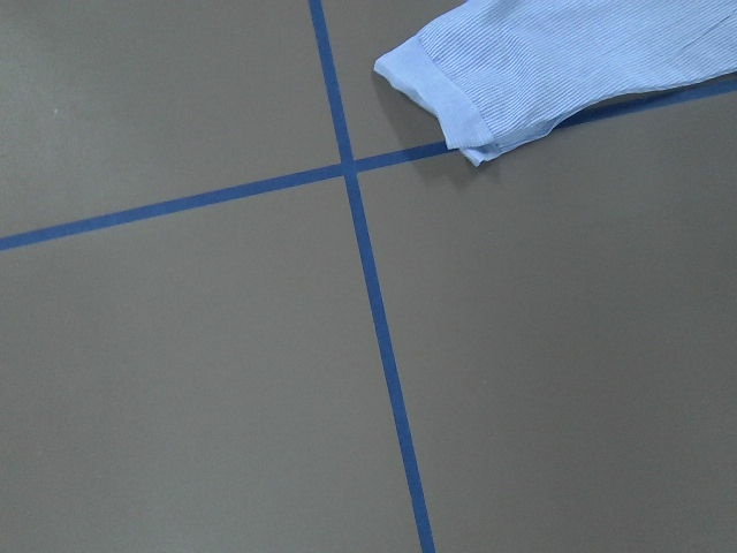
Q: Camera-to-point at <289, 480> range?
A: about 16.0 in
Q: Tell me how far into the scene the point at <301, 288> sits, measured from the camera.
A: about 16.3 in
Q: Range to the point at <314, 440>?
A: about 16.0 in
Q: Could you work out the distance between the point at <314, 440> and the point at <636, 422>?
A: about 9.5 in
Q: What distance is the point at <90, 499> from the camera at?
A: about 16.1 in
